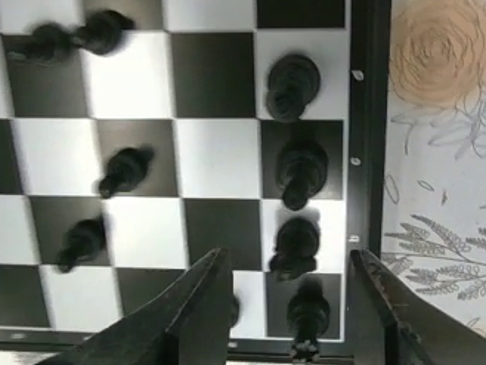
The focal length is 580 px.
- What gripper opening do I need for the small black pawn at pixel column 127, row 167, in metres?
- 0.014 metres
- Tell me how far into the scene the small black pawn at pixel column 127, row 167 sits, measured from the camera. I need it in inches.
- 8.5 inches
